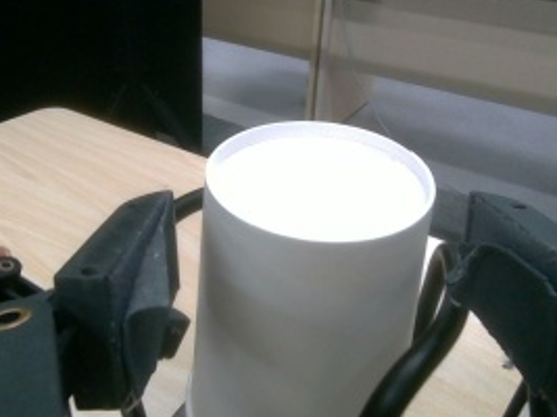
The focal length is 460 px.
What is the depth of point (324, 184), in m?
0.12
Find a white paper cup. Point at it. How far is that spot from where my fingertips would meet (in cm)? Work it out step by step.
Where the fingertips would meet: at (312, 216), depth: about 11.2 cm
White paper cup: at (318, 194), depth: about 11.9 cm
Ahead = object depth - fingertip depth = 11.9 - 11.2 = 0.7 cm
Right of the fingertips: about 0.2 cm
Down from the fingertips: about -0.5 cm
Distance = sqrt(ahead^2 + right^2 + down^2) = sqrt(0.7^2 + 0.2^2 + (-0.5)^2) = 0.9 cm
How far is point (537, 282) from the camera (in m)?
0.07
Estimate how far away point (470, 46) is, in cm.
137.7
